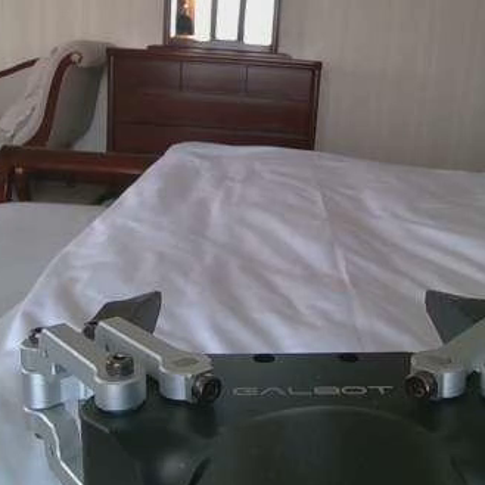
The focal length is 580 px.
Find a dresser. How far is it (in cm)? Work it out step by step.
Pixel: (170, 95)
Opposite edges: (108, 100), (317, 100)
Apparent size = 317 - 108 = 209 px
Physical size ≈ 113.7 cm
Depth = focal length · physical size / apparent size = 580 · 113.7 / 209 = 315.5 cm
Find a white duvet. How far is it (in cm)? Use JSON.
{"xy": [271, 249], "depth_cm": 90.5}
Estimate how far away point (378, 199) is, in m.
1.208
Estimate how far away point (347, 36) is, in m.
3.558
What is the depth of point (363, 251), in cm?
91.3
